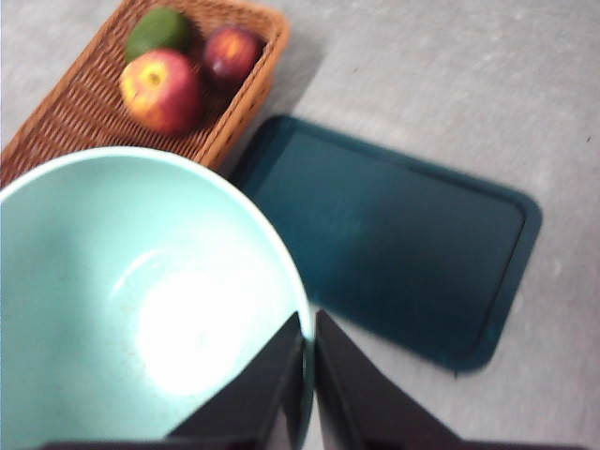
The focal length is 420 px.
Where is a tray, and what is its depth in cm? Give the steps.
Pixel: (403, 235)
Opposite edges: (344, 317), (403, 155)
Apparent size = √((403 - 344)² + (317 - 155)²) = 172 px
Real size ≈ 15.7 cm
Depth = focal length × real size / apparent size = 420 × 15.7 / 172 = 38.3 cm
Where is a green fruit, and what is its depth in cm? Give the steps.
Pixel: (157, 31)
Opposite edges: (127, 38), (192, 24)
Apparent size = √((192 - 127)² + (38 - 24)²) = 66 px
Real size ≈ 6.3 cm
Depth = focal length × real size / apparent size = 420 × 6.3 / 66 = 40.1 cm
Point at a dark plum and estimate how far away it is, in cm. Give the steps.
Pixel: (230, 52)
Opposite edges: (216, 80), (242, 29)
Apparent size = √((242 - 216)² + (80 - 29)²) = 57 px
Real size ≈ 5.2 cm
Depth = focal length × real size / apparent size = 420 × 5.2 / 57 = 38.3 cm
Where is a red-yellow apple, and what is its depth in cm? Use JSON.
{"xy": [160, 89], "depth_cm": 37.6}
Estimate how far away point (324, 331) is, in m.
0.106
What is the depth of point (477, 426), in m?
0.305
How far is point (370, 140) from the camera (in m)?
0.406
